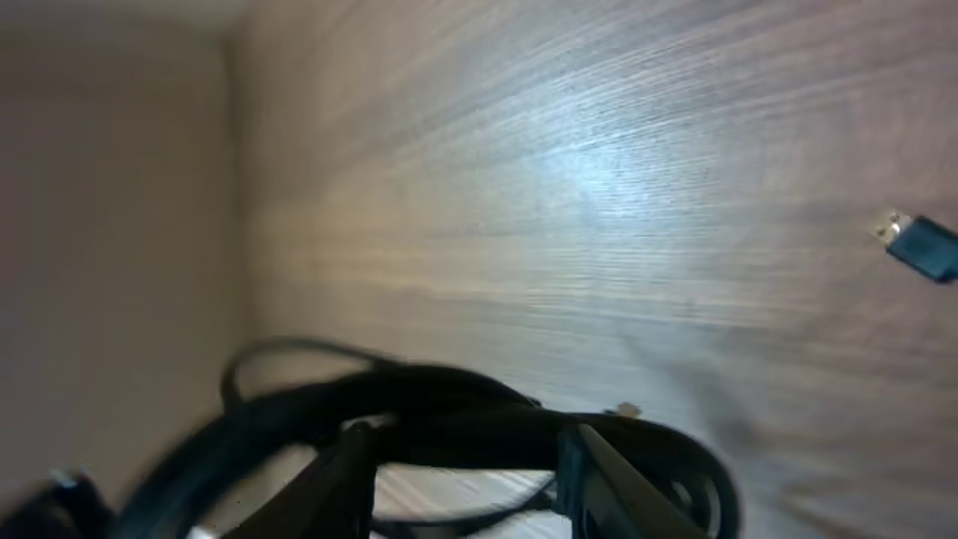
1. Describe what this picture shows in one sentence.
A blurry close view shows dark gripper fingers and a looped black cable or strap over a wood-grain surface, with a small dark blue-green item with a metal end at the right.
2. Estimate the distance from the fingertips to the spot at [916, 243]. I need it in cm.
20.6
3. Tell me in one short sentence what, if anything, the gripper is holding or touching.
It appears to be holding or touching a thick black cable-like or strap-like item.
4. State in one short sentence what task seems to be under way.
The gripper seems to be handling a black cable or strap above a wooden surface, though the exact goal isn't clear.
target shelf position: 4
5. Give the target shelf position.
The target shelf position is 4.
